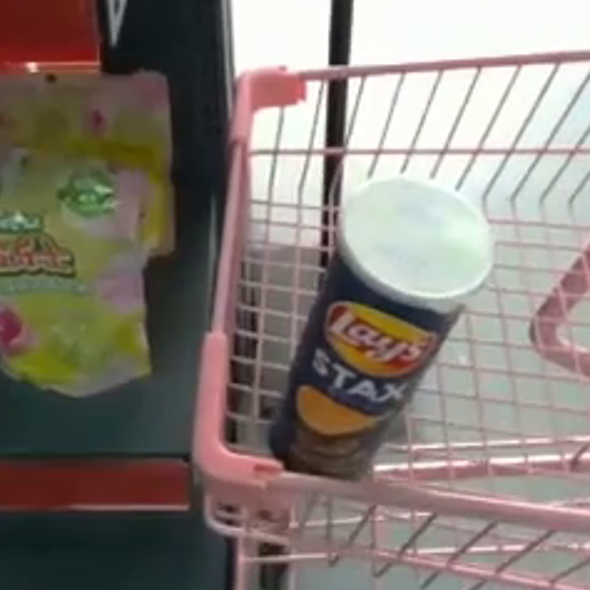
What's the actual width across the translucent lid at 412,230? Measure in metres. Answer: 0.07 metres
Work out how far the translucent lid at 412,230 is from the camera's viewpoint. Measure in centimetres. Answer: 35 centimetres
